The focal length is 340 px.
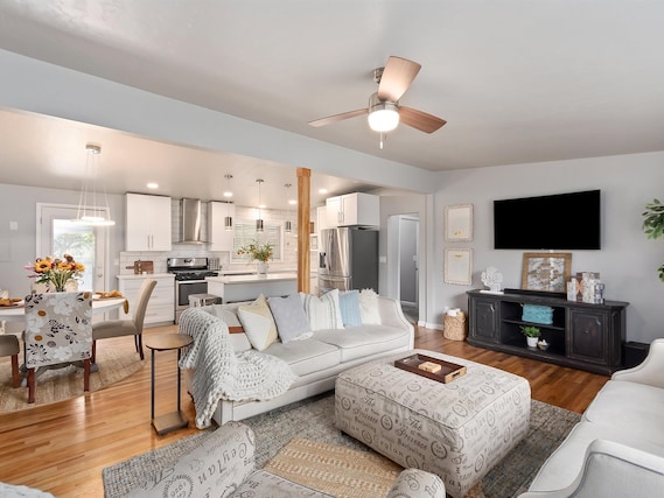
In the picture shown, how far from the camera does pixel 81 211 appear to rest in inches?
231

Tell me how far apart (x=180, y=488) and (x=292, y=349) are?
1.98 m

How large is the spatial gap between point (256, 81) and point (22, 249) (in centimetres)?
523

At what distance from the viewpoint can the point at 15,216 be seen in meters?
5.40

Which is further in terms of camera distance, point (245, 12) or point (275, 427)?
point (275, 427)

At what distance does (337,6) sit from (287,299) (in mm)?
2450

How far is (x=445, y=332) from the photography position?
5075mm

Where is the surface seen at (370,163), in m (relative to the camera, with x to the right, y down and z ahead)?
(0.52, -1.13, 4.54)

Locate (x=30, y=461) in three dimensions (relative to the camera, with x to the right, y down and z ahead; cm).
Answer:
(-188, 133, 223)

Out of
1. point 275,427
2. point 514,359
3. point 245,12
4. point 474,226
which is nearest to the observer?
point 245,12

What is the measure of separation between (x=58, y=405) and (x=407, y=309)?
5.89 metres

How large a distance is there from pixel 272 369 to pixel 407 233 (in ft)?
19.1

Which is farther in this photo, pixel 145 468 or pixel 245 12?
pixel 145 468

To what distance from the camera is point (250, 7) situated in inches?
67.4

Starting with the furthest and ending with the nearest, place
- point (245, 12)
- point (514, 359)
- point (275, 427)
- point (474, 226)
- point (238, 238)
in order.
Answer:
point (238, 238) > point (474, 226) > point (514, 359) > point (275, 427) > point (245, 12)

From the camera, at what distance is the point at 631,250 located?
3.85 m

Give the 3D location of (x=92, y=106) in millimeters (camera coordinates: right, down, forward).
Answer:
(-1700, -1016, 2527)

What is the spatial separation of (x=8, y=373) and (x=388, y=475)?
405cm

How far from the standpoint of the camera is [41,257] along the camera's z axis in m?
5.56

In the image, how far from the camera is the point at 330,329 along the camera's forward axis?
11.8ft

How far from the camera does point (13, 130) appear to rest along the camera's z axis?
3.41 m

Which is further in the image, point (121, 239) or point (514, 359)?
point (121, 239)

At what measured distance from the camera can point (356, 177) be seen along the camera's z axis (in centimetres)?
433
